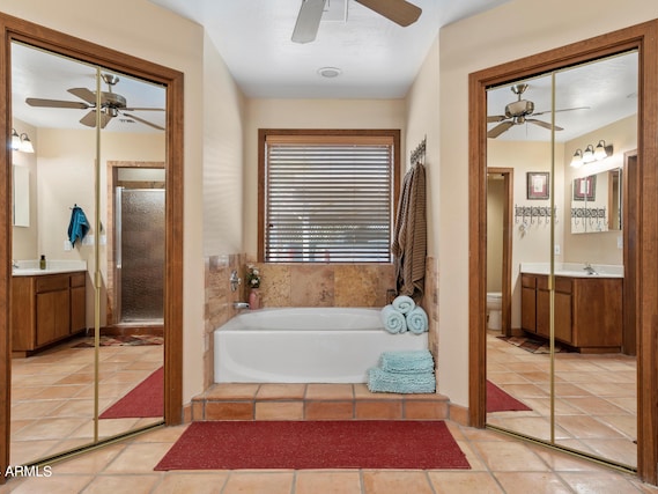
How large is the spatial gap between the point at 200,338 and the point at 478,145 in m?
2.09

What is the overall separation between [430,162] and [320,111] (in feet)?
4.85

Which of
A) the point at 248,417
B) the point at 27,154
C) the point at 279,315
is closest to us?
the point at 27,154

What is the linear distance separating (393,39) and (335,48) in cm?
41

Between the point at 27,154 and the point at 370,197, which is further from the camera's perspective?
the point at 370,197

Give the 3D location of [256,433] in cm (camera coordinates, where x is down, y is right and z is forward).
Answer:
(109, -42, 235)

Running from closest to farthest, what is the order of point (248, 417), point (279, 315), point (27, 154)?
point (27, 154) < point (248, 417) < point (279, 315)

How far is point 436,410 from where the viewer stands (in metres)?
2.49

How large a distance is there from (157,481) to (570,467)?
201 cm

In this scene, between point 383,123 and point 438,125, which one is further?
point 383,123

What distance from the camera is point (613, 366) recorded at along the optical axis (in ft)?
6.60

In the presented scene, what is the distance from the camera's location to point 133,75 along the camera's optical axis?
2.35 meters

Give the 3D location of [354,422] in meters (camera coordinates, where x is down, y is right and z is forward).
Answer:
(1.09, 0.16, 2.46)

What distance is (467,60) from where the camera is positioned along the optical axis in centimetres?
244

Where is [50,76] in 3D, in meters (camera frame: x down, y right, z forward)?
(-0.86, -1.42, 2.06)

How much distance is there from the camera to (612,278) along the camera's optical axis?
202 centimetres

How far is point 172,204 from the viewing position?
8.01ft

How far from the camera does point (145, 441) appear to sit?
227 centimetres

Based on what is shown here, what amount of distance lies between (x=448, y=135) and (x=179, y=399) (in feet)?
7.67

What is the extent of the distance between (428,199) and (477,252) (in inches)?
24.3

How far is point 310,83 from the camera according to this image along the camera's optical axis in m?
3.43

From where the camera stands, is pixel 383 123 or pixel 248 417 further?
pixel 383 123

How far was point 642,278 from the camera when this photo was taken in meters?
1.85
